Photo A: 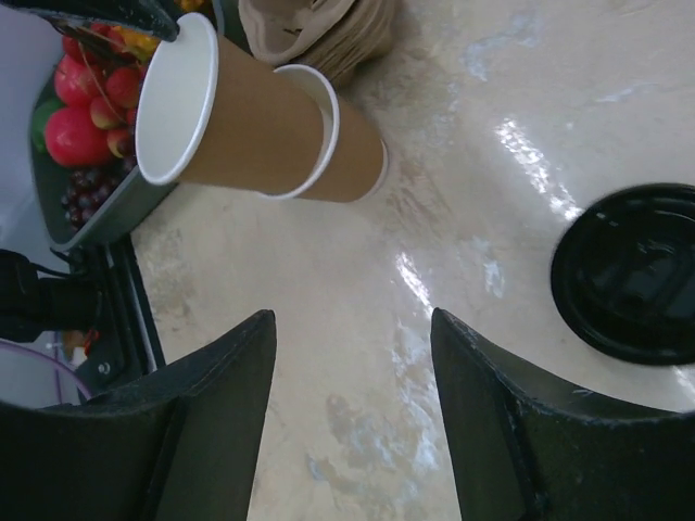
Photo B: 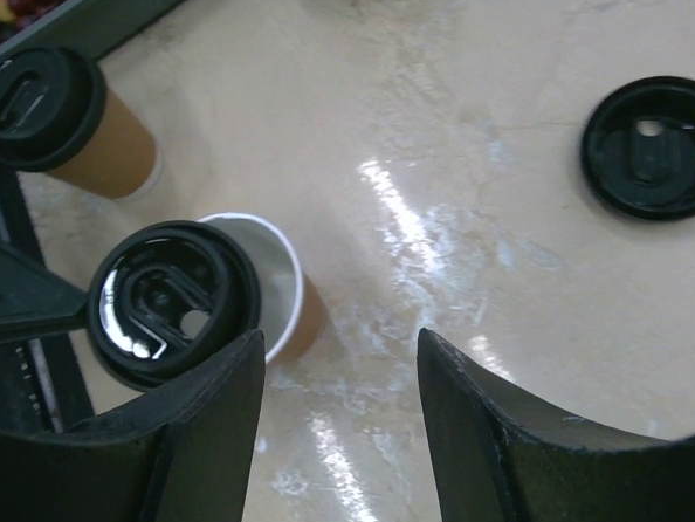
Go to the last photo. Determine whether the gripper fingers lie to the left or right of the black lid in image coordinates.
left

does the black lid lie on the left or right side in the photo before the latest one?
right

